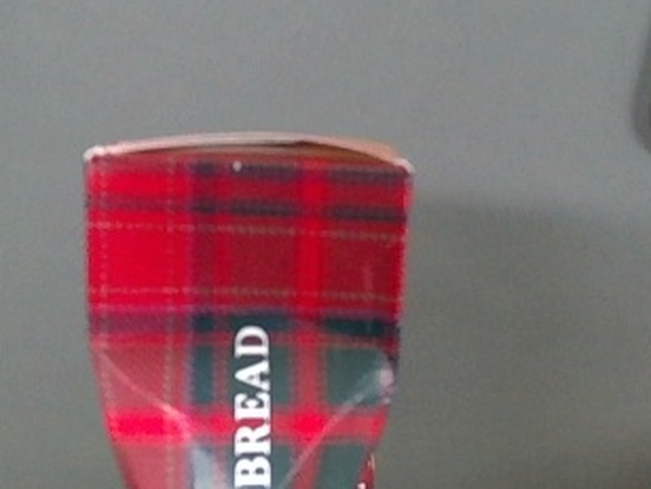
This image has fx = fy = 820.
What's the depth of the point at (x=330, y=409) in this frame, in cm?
In camera coordinates, the point at (x=330, y=409) has a depth of 9.7 centimetres.
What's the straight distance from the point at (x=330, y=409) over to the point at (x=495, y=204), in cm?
In the real scene, the point at (x=330, y=409) and the point at (x=495, y=204) are separated by 42.3 centimetres, point to point.
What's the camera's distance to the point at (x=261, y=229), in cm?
The point at (x=261, y=229) is at a depth of 9.6 centimetres.
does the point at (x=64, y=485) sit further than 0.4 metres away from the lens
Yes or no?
Yes
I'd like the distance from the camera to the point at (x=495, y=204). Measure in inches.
The distance between the lens and the point at (x=495, y=204) is 19.9 inches.
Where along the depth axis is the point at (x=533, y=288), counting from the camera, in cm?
Along the camera's viewing axis, the point at (x=533, y=288) is 52.5 centimetres out.
